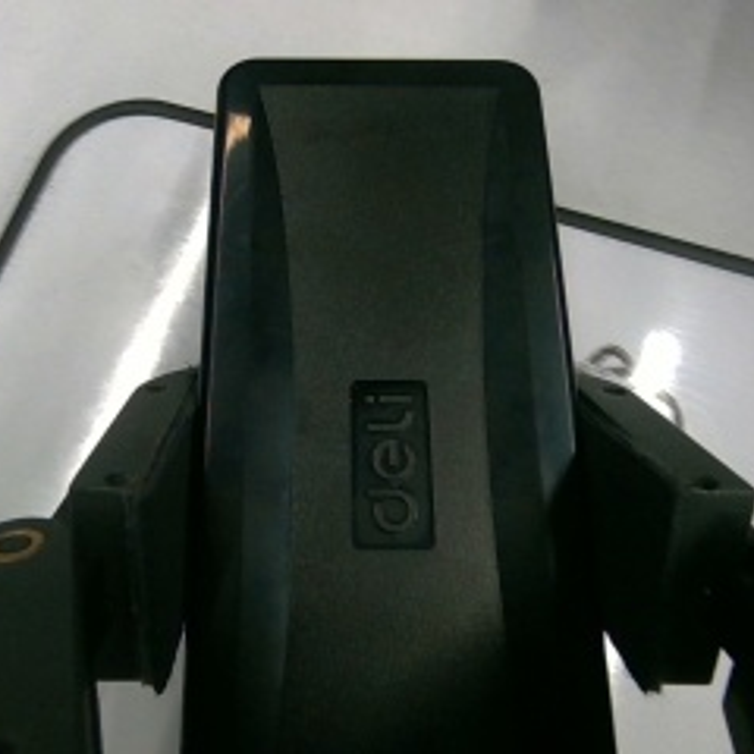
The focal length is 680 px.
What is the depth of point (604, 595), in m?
0.074
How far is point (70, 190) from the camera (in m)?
0.133
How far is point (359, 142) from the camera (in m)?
0.089
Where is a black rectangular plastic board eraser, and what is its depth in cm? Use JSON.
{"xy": [394, 626], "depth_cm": 7.2}
